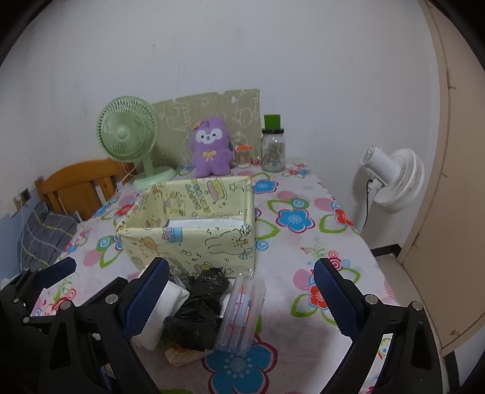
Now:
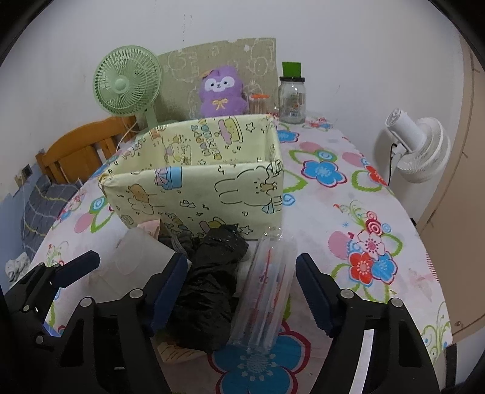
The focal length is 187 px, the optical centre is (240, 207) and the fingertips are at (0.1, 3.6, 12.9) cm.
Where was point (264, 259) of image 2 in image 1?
[239, 291]
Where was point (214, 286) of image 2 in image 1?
[205, 308]
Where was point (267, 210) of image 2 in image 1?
[242, 257]
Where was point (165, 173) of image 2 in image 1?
[170, 231]
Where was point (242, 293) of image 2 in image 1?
[225, 314]
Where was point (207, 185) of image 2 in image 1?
[199, 241]
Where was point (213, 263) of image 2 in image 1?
[205, 293]
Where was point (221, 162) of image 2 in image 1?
[209, 215]
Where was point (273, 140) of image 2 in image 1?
[247, 204]
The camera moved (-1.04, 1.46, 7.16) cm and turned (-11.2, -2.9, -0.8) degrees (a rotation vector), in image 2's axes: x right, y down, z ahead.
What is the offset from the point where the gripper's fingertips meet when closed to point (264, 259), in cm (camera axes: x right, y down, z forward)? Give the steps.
In image 1: (239, 291)
Lens distortion: small
With the camera's turn undone = (239, 291) rotated by (11.2, 2.9, 0.8) degrees = (247, 250)
Shift in x = 247 - 264 = -17 px
Pixels from centre = 247 - 240 = 7 px
Depth = (focal length * move right - pixels from centre * move ahead) / shift = (187 * (-1.04) - 7 * 7.16) / (-17) = (-194.48 - 50.12) / (-17) = -244.6 / (-17) = 14.4 cm
Right of the camera = (x - centre x) * depth / focal length = (264 - 240) * 14.4 / 187 = 1.8 cm
Down from the camera = (y - centre y) * depth / focal length = (259 - 207) * 14.4 / 187 = 4.0 cm
Offset = (right, down, depth) - fingertips = (1.8, 4.0, 14.4) - (0.1, 3.6, 12.9) = (1.7, 0.4, 1.5) cm
Would the fingertips close on that exact spot? maybe
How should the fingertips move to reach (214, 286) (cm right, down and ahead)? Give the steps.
In image 1: (205, 308)
Lens distortion: too large to triangulate
Depth ≈ 12.3 cm
Right of the camera ≈ -1.9 cm
Down from the camera ≈ 5.6 cm
Offset = (right, down, depth) - fingertips = (-1.9, 5.6, 12.3) - (0.1, 3.6, 12.9) = (-2.0, 2.0, -0.6) cm
Would the fingertips close on that exact spot? maybe
